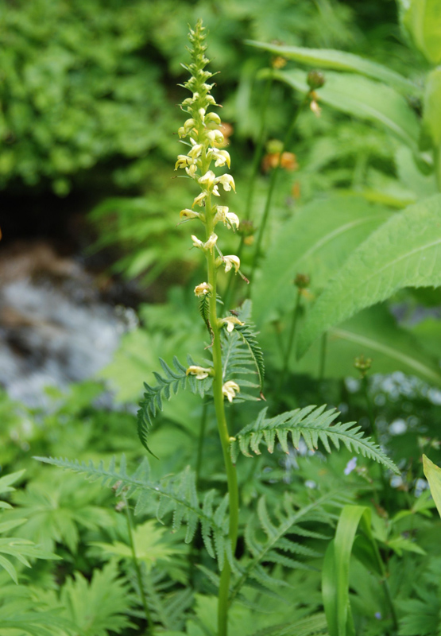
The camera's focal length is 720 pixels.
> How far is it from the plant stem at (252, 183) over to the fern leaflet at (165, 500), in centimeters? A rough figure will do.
30 cm
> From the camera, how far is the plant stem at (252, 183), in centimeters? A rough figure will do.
61 cm
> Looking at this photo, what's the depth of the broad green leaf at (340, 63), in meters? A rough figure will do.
0.60 m
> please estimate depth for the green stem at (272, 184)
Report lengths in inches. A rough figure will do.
23 in
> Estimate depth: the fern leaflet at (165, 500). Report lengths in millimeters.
424 mm
